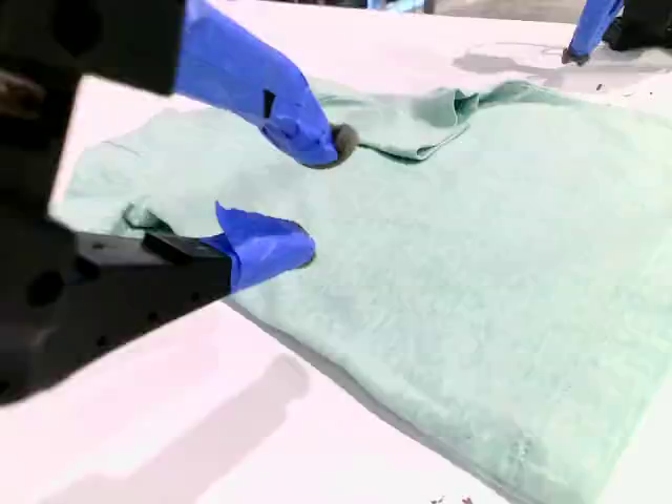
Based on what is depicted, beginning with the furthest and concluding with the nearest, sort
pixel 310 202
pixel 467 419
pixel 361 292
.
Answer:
pixel 310 202, pixel 361 292, pixel 467 419

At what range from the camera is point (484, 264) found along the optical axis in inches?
3.26

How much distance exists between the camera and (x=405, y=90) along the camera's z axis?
14.0 centimetres

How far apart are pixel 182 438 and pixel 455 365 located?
0.047 m

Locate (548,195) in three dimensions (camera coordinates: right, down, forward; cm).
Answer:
(4.7, -1.4, 9.3)

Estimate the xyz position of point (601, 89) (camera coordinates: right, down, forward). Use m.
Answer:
(0.075, -0.048, 0.117)

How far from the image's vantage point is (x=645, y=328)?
6.7cm

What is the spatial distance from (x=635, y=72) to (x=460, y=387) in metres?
0.114

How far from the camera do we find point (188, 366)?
0.253 feet

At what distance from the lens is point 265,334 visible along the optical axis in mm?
80

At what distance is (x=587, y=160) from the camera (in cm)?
9.8

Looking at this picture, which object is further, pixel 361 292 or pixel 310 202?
pixel 310 202

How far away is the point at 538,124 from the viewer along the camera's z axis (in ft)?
0.366

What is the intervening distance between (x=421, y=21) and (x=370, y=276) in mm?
154

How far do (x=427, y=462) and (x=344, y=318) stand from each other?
2.9 centimetres

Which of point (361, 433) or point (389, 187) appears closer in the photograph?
point (361, 433)

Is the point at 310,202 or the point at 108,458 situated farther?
the point at 310,202

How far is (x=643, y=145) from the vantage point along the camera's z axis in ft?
0.320

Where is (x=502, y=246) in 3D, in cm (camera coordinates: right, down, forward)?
(3.4, -0.2, 8.5)

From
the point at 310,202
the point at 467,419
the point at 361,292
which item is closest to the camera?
the point at 467,419

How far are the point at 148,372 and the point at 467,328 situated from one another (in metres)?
0.059

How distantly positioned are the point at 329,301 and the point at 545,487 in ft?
0.151

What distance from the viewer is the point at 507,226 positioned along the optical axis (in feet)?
0.292
